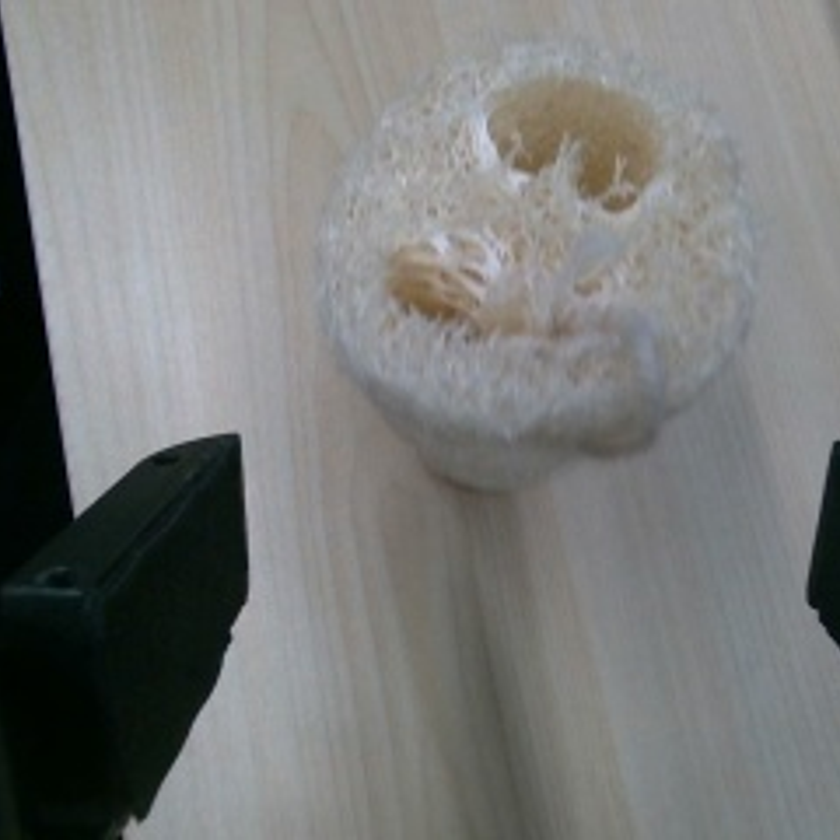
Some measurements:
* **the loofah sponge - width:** 5.9 cm
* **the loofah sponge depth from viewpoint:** 10.0 cm
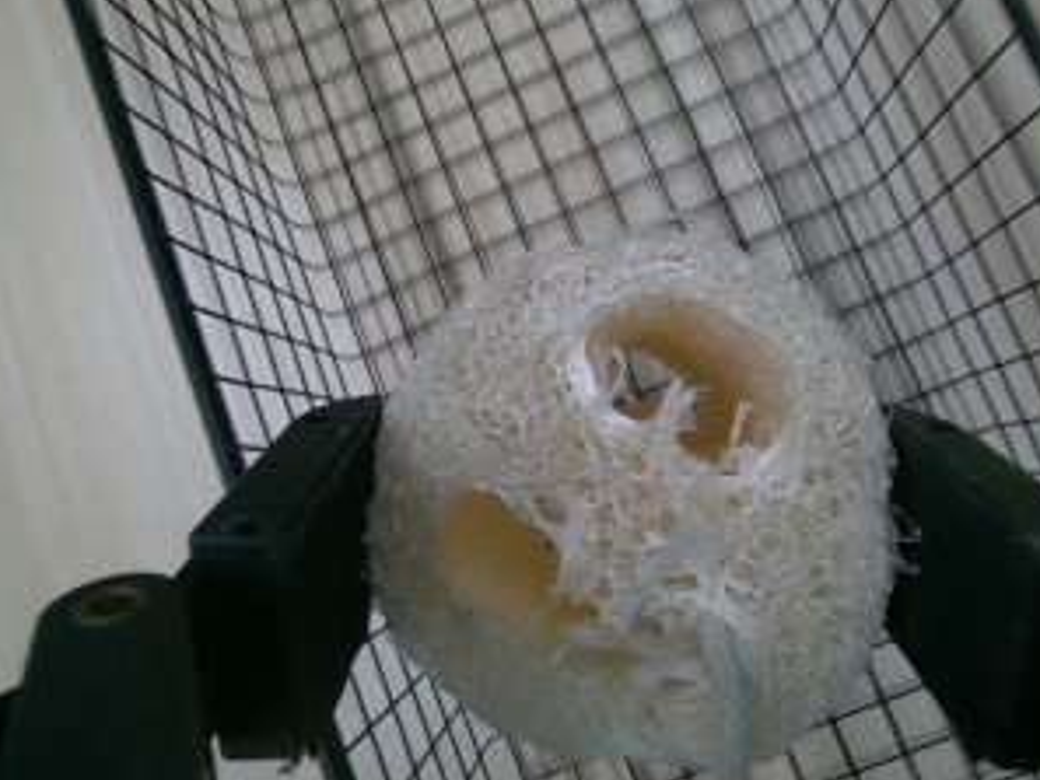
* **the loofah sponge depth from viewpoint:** 7.1 cm
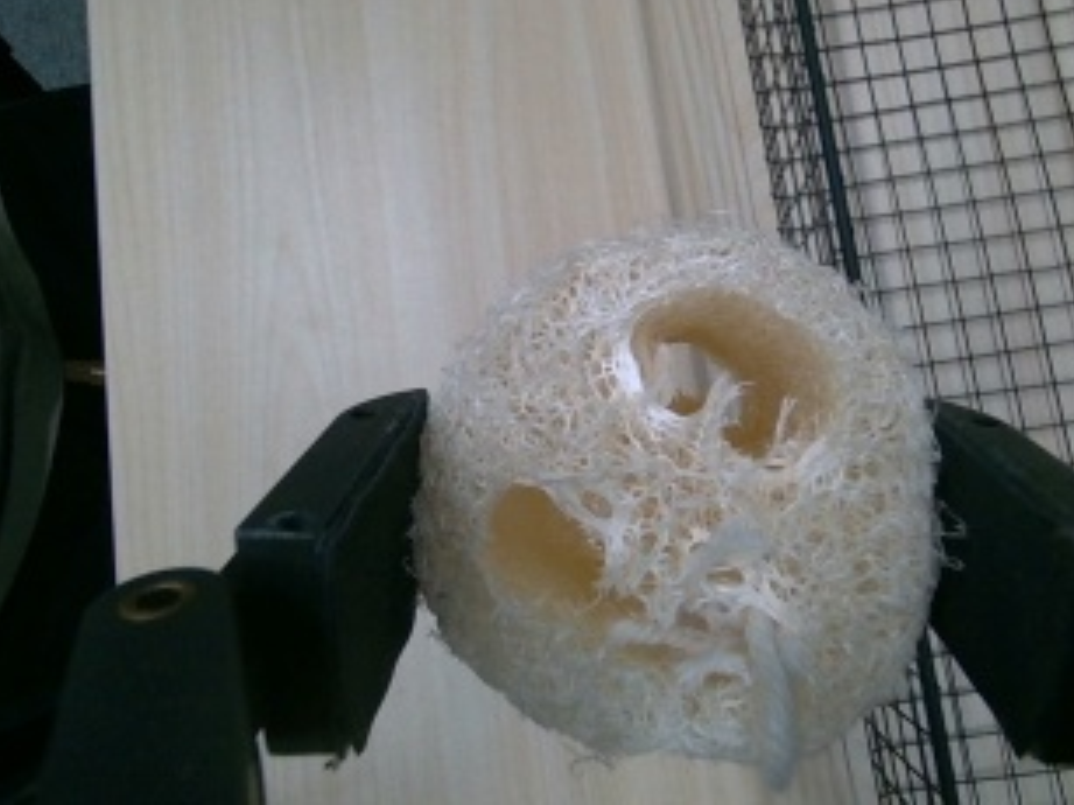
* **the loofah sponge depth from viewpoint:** 7.0 cm
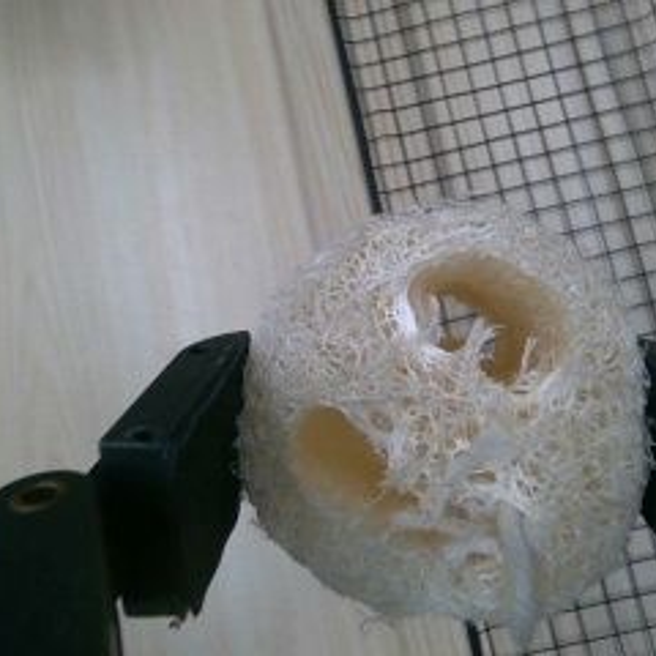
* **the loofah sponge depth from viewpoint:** 7.1 cm
